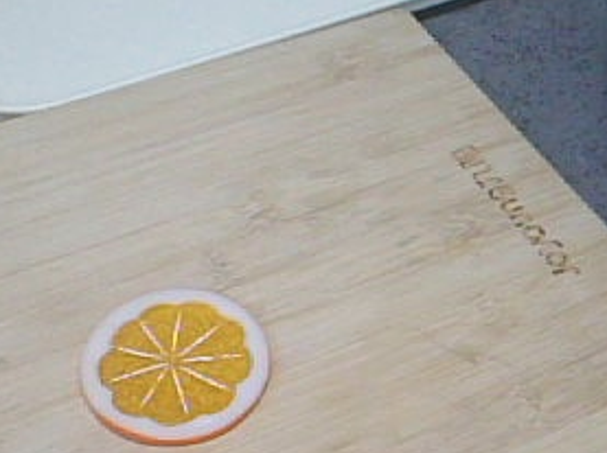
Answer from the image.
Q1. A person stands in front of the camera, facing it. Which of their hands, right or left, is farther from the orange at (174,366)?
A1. Left

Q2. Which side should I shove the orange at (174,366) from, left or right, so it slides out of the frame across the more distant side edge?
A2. Left

